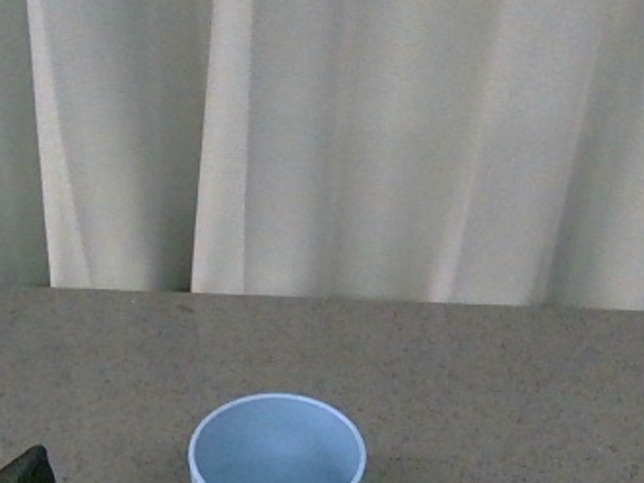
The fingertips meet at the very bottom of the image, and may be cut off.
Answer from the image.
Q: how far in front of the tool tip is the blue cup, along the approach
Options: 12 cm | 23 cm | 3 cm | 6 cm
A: 23 cm
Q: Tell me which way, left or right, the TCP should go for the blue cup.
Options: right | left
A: left
